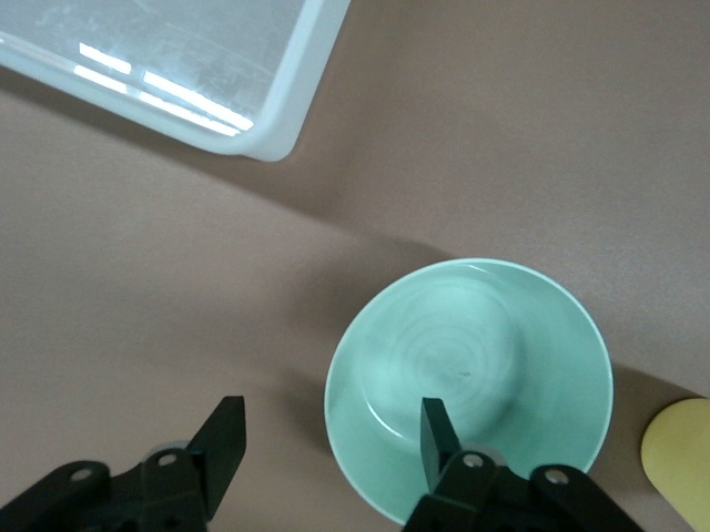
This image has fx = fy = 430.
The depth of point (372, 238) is 8.3 inches.
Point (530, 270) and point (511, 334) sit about 2.2 inches from each other.
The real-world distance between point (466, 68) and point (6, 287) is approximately 9.7 inches.
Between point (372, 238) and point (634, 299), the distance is 5.5 inches.
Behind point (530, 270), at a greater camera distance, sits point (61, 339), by 1.5 inches.
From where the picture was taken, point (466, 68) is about 8.0 inches away.
